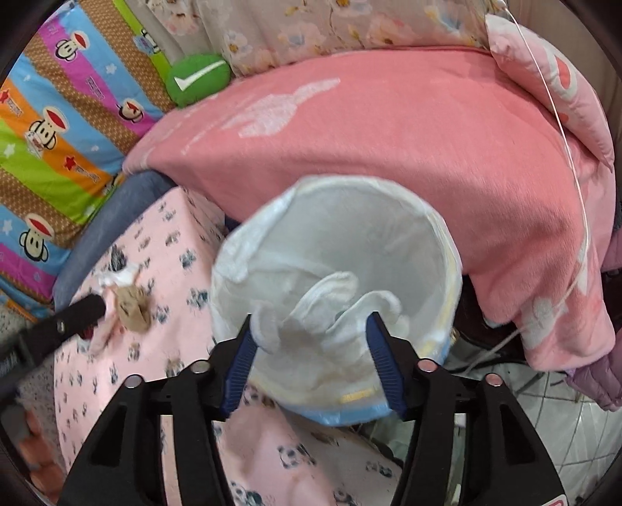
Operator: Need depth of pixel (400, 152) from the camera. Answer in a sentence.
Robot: The range from the camera to pixel (400, 152) is 9.8 in.
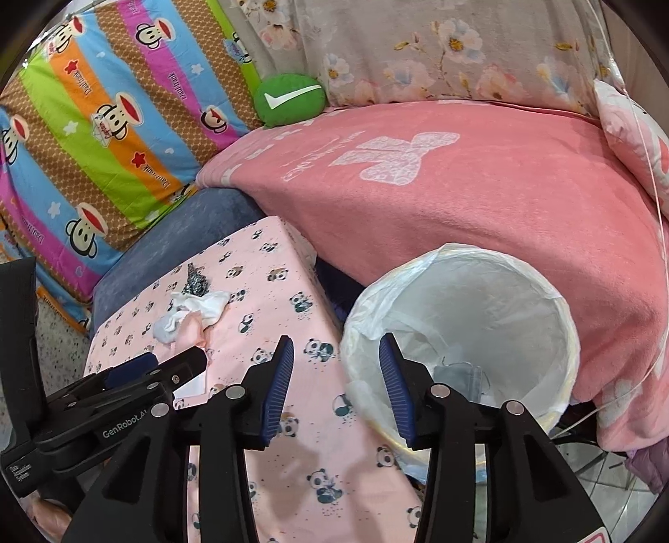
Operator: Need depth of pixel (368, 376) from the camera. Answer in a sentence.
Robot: The range from the camera to pixel (368, 376) is 9.2 in.
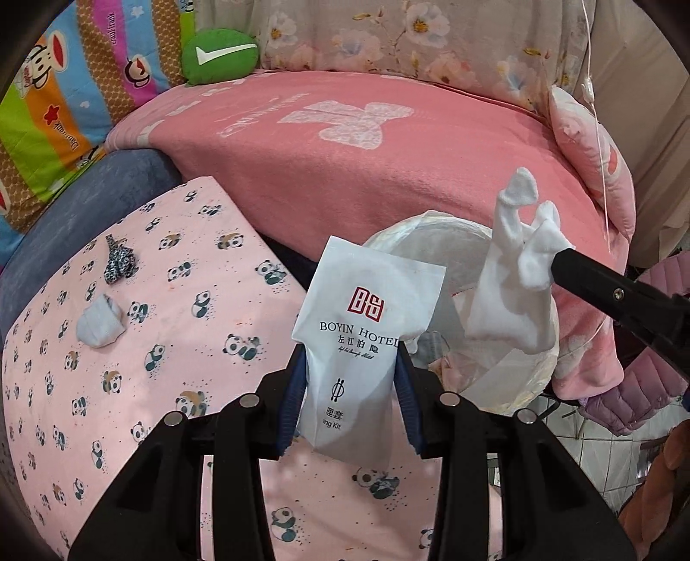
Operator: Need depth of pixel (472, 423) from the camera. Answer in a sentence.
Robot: The range from the camera to pixel (472, 423) is 2.5 in.
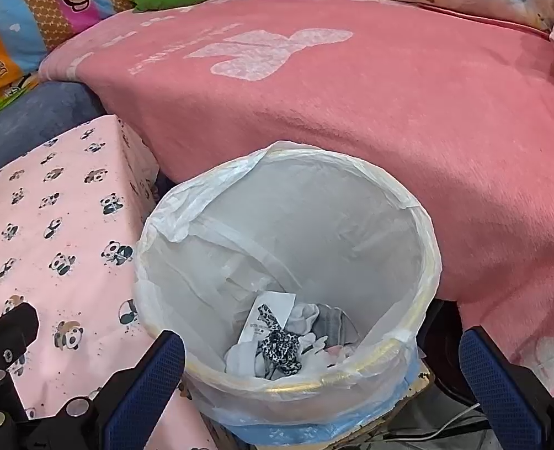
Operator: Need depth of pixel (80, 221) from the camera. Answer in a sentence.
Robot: The range from the camera to pixel (80, 221) is 13.4 in.
